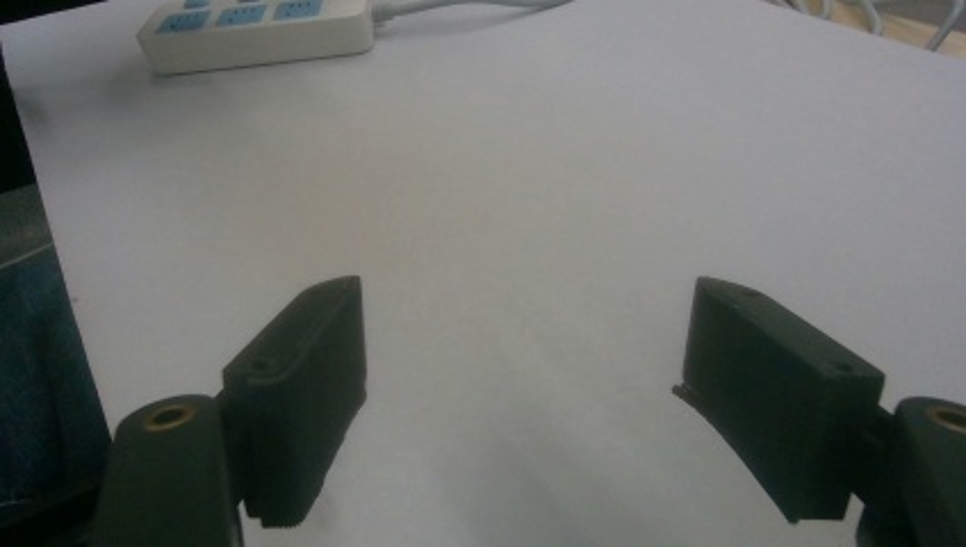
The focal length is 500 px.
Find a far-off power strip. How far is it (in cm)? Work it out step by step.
Location: (258, 30)
Endpoints: (137, 37), (372, 37)
Apparent span = 372 − 137 = 235 px
True span ≈ 16.3 cm
Depth = focal length × true span / apparent span = 500 × 16.3 / 235 = 34.7 cm
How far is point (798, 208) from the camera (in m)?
0.24
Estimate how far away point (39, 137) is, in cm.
31.9
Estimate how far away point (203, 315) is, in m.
0.22
